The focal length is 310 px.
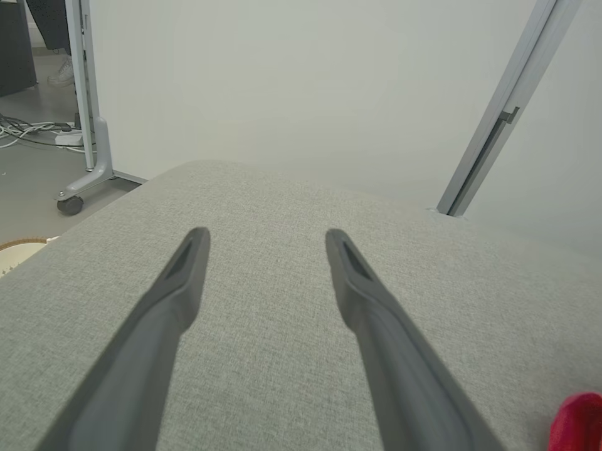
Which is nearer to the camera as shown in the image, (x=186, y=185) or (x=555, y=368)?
(x=555, y=368)

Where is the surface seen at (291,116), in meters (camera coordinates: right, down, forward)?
(-0.024, -0.275, 0.762)

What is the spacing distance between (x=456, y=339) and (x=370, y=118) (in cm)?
57.8

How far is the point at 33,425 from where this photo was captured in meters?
0.151

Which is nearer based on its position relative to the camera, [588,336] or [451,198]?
[588,336]

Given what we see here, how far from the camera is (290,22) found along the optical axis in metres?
0.657

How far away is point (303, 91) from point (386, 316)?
737 mm

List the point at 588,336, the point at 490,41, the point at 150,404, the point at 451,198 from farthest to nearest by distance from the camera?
the point at 451,198
the point at 490,41
the point at 588,336
the point at 150,404

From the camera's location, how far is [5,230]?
2.620 ft

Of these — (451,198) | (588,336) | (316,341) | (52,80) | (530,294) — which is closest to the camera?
(316,341)

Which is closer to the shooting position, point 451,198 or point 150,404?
point 150,404

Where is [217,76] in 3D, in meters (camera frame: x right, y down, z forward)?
(-0.212, -0.380, 0.755)

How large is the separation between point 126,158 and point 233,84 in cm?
47.8

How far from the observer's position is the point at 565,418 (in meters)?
0.185

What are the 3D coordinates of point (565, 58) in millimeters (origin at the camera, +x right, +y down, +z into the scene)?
(503, -317, 587)

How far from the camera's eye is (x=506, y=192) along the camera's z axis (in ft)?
2.416

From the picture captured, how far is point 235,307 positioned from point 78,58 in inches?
40.17

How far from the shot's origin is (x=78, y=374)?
0.178 m

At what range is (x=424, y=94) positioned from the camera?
0.672 meters

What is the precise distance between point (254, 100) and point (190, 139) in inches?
9.34

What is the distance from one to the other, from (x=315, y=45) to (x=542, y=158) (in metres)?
0.551

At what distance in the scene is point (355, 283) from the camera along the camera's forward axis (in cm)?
8.1

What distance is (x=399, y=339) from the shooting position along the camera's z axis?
68 mm
